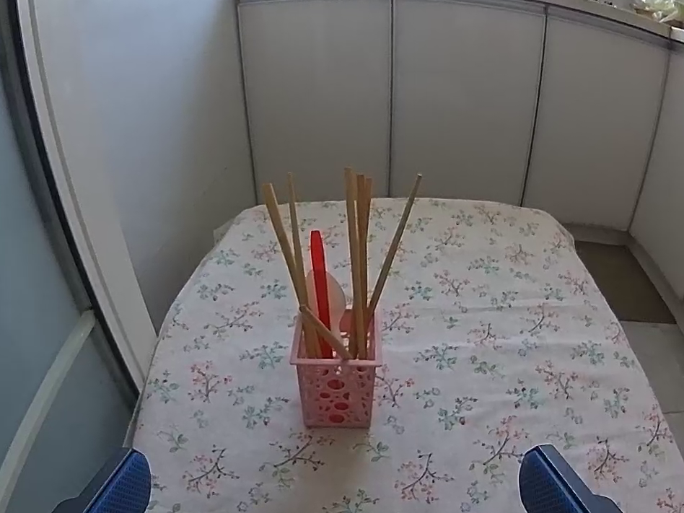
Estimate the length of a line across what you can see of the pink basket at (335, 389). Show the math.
Actual size ≈ 7.0 cm
Opposite edges: (296, 371), (375, 375)
Size in the image = sqrt((375 - 296)^2 + (375 - 371)^2) = 79 px
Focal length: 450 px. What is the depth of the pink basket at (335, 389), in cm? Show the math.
Distance from the camera = focal length * actual size / size in the image = 450 * 7.0 / 79 = 39.9 cm
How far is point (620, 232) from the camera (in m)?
1.241
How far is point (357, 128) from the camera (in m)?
1.146
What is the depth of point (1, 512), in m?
0.232
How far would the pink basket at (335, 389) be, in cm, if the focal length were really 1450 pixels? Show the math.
Distance from the camera = focal length * actual size / size in the image = 1450 * 7.0 / 79 = 128.5 cm
